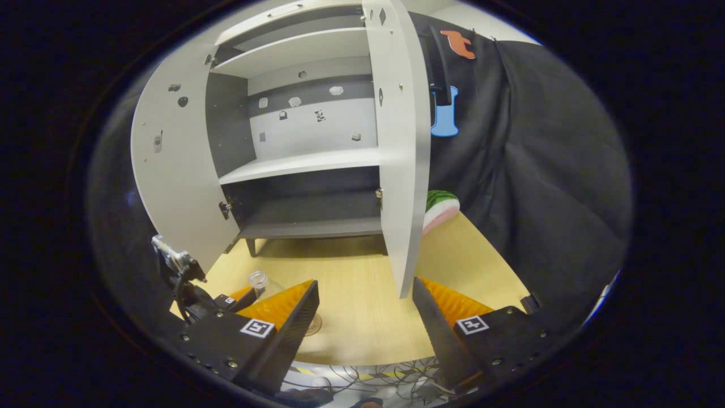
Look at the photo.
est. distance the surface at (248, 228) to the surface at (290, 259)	0.209 meters
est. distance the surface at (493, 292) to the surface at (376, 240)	0.454 meters
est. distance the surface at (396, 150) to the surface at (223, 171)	0.535 meters
